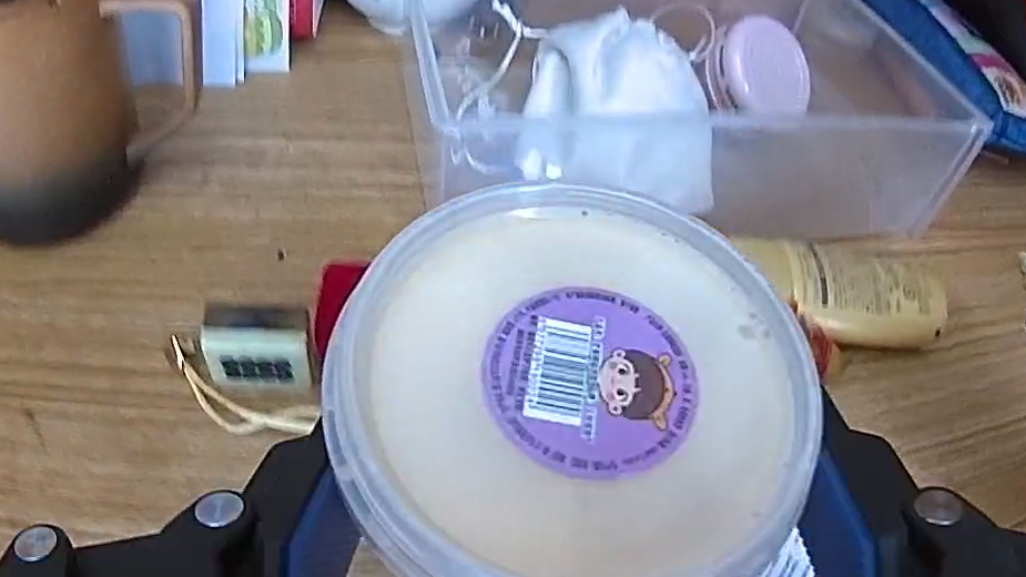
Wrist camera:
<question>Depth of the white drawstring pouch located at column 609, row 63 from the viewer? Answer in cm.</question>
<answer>29.1 cm</answer>
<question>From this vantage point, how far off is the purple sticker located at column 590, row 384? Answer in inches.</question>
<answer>3.4 in</answer>
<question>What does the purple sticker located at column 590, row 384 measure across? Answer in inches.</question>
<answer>1.1 in</answer>
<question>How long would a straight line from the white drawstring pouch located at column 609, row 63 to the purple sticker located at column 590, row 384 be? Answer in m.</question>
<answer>0.222 m</answer>
